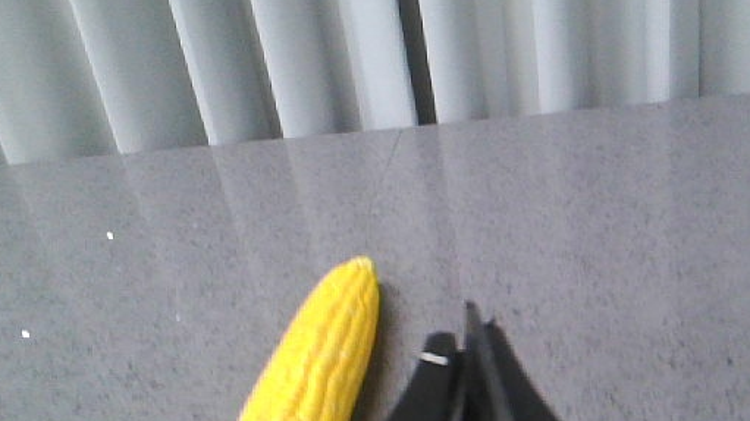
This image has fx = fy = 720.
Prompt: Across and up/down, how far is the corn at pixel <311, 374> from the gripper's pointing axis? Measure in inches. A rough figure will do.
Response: left by 3; down by 5

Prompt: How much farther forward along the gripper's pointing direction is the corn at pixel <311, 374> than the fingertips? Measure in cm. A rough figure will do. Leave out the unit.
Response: 19

